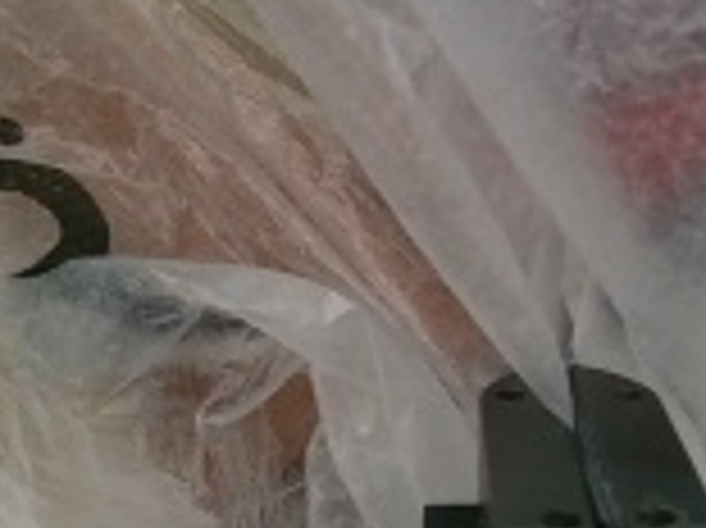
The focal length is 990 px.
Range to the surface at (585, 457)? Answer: about 9 cm
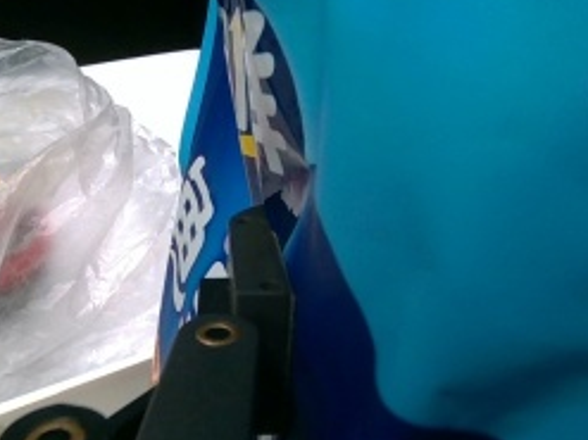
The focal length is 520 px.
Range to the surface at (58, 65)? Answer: about 37 cm
